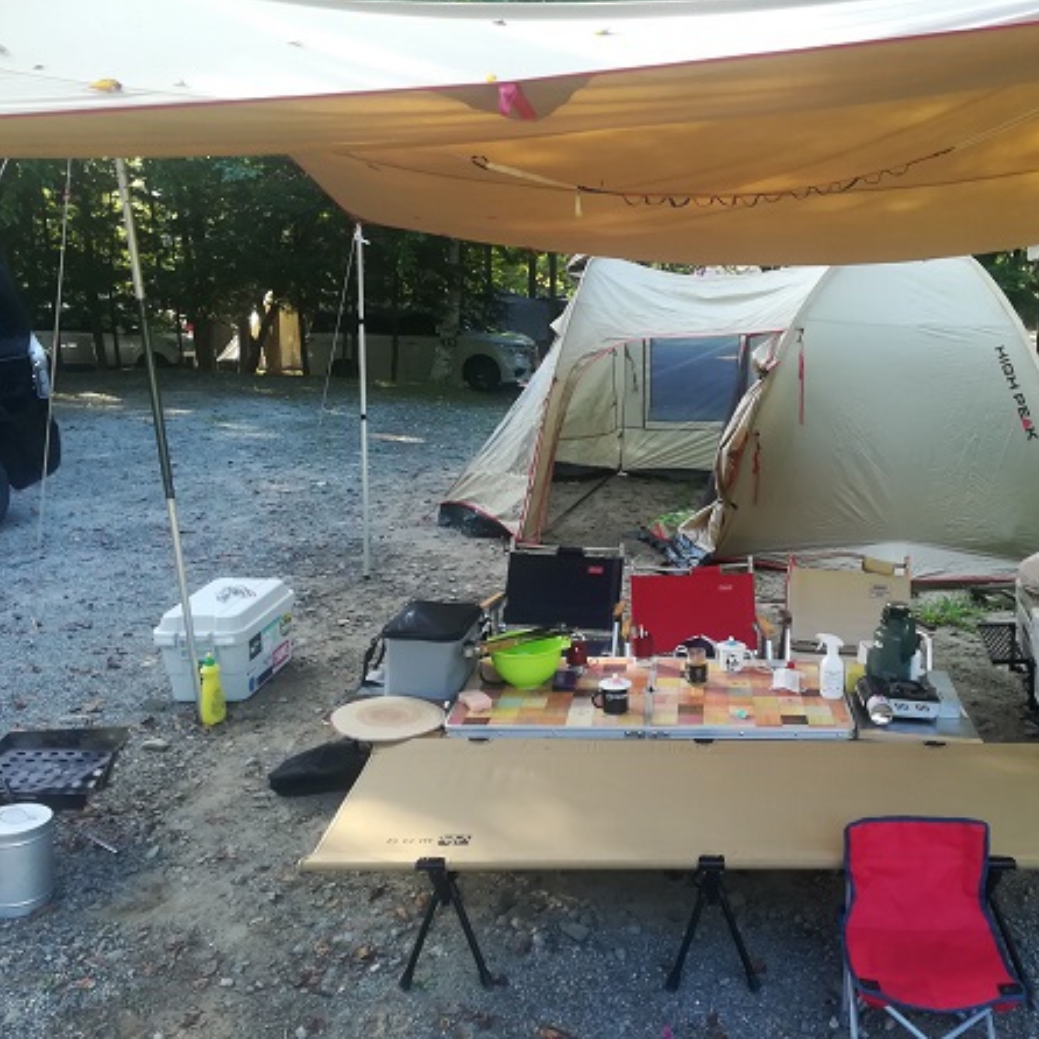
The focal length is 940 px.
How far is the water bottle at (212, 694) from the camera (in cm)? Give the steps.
Endpoints: (209, 652), (213, 727)
Actual size ≈ 32.5 cm
Size in pixels = √((213 − 209)² + (727 − 652)²) = 75 px
Distance = focal length × actual size / size in pixels = 940 × 32.5 / 75 = 407.3 cm
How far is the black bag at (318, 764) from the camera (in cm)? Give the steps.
Endpoints: (268, 775), (365, 762)
Actual size ≈ 37.8 cm
Size in pixels = √((365 − 268)² + (775 − 762)²) = 98 px
Distance = focal length × actual size / size in pixels = 940 × 37.8 / 98 = 362.6 cm
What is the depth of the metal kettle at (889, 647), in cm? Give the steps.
Endpoints: (898, 602), (889, 681)
Actual size ≈ 29.1 cm
Size in pixels = √((898 − 889)² + (681 − 602)²) = 80 px
Distance = focal length × actual size / size in pixels = 940 × 29.1 / 80 = 341.9 cm
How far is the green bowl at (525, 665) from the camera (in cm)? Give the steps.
Endpoints: (490, 657), (570, 642)
Actual size ≈ 30.4 cm
Size in pixels = √((570 − 490)² + (657 − 642)²) = 81 px
Distance = focal length × actual size / size in pixels = 940 × 30.4 / 81 = 352.8 cm
